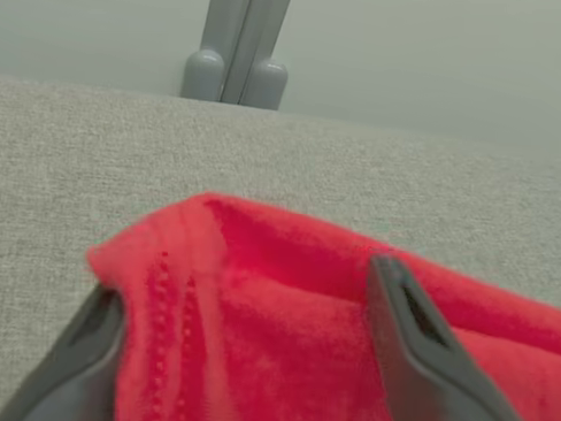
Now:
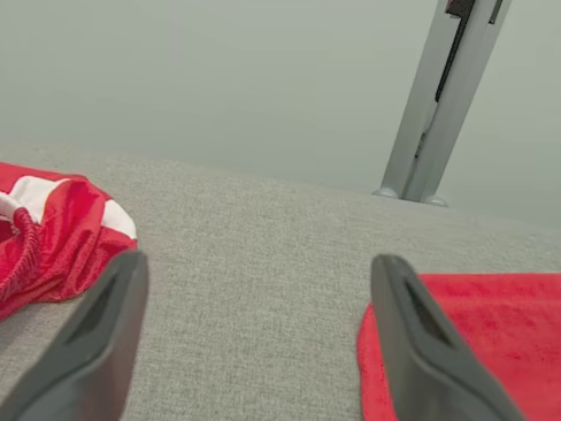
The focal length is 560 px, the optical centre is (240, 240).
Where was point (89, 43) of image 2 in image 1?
out of view
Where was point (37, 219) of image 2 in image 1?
out of view
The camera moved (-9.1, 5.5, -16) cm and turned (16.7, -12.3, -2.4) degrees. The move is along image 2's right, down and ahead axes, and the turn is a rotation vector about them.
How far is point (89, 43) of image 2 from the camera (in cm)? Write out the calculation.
In image 1: out of view, so can't triangulate
Estimated depth ~ 66.5 cm
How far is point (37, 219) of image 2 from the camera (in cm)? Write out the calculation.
In image 1: out of view, so can't triangulate
Estimated depth ~ 27.0 cm
